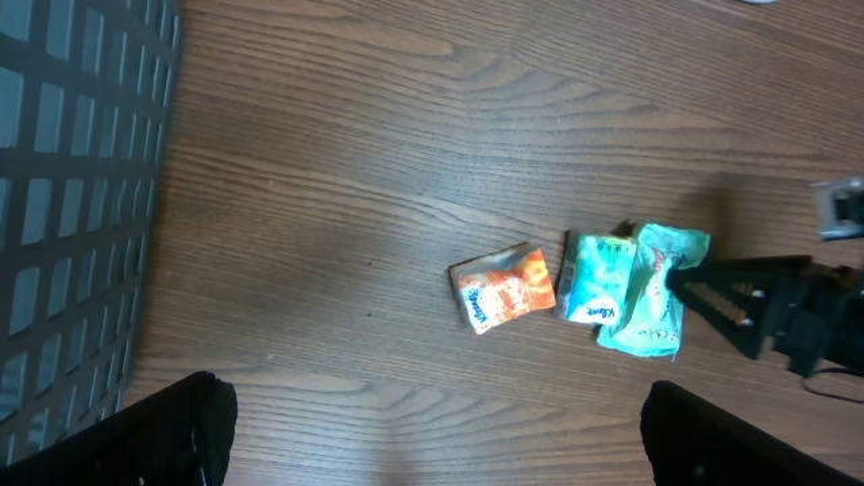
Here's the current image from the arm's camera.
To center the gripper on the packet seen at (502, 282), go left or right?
right
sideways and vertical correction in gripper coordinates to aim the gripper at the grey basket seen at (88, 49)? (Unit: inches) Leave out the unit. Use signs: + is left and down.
(+5.8, -2.6)
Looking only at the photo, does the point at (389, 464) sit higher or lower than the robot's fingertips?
lower
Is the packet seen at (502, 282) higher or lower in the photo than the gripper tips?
higher
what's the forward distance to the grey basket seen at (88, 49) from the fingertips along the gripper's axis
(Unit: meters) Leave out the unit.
0.132
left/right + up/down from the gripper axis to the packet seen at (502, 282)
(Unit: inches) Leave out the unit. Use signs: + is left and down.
(-2.1, +4.1)
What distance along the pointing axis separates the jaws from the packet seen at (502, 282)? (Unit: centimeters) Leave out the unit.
22.2
